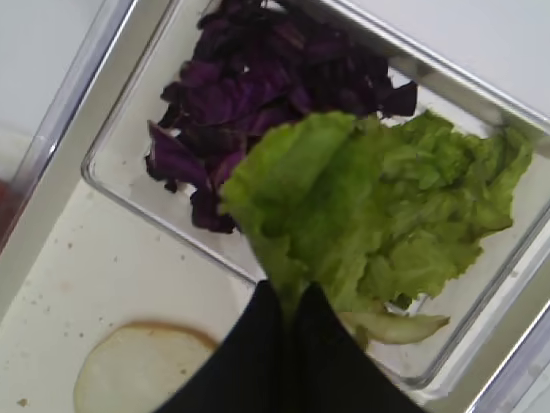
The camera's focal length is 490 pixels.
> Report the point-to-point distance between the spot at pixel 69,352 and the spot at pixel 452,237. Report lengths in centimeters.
Roughly 23.3 centimetres in a straight line.
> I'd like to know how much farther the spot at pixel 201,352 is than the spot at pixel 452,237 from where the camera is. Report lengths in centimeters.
4.3 centimetres behind.
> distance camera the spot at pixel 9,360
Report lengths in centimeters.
Close to 31.3 centimetres.
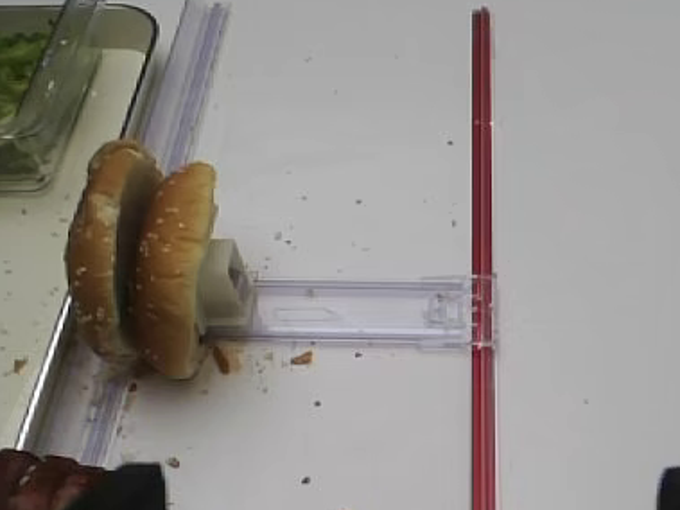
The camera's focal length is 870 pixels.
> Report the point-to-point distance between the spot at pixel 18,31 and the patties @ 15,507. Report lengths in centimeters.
Roughly 34.2 centimetres in a straight line.
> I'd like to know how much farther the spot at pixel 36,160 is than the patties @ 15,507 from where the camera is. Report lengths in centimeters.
16.6 centimetres behind.
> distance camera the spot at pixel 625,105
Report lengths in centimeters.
Close to 48.3 centimetres.
